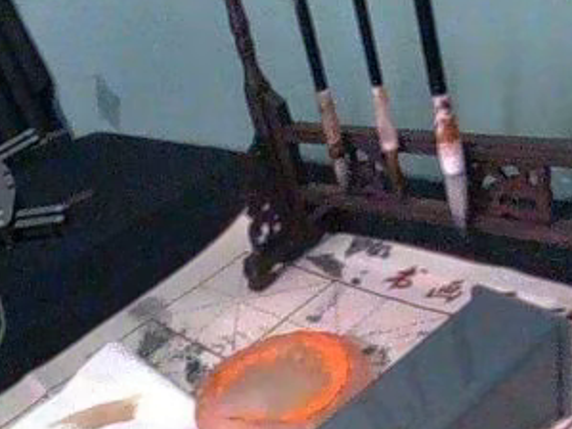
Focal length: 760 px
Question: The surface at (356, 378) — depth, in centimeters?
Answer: roughly 41.8 cm

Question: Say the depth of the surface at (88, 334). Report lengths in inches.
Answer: roughly 22.6 in

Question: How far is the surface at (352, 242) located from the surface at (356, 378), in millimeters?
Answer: roughly 174 mm

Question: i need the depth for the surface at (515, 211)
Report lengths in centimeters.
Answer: roughly 43.2 cm

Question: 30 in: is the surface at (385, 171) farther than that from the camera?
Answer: no

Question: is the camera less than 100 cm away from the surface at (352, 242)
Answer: yes

